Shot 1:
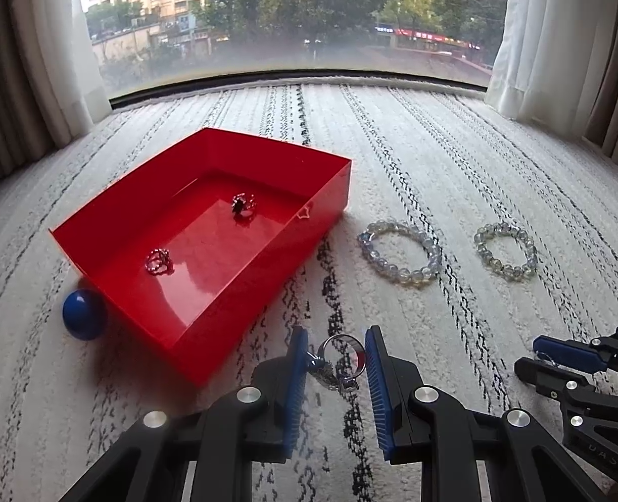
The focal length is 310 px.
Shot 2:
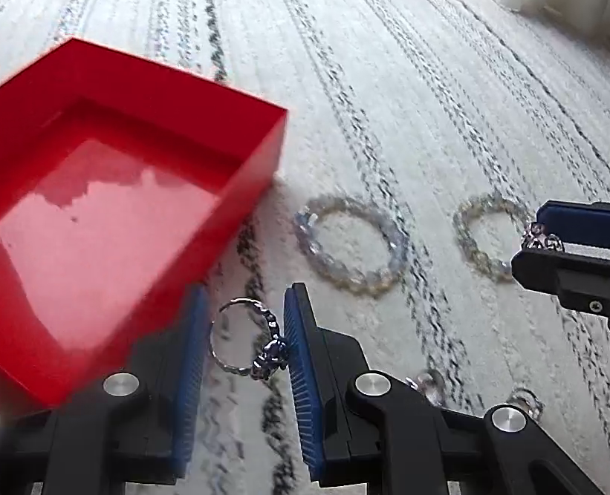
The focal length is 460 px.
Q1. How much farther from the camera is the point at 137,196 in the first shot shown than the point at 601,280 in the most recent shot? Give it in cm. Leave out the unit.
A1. 12.8

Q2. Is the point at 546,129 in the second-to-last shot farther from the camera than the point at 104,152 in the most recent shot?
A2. yes

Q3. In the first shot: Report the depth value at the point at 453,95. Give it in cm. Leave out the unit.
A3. 61.1

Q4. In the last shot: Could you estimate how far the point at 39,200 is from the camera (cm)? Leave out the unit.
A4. 24.7

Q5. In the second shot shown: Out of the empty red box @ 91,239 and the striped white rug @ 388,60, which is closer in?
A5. empty red box

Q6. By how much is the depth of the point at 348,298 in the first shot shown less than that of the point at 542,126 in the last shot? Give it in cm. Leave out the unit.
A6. 17.8

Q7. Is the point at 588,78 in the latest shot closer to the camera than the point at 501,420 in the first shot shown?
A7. no

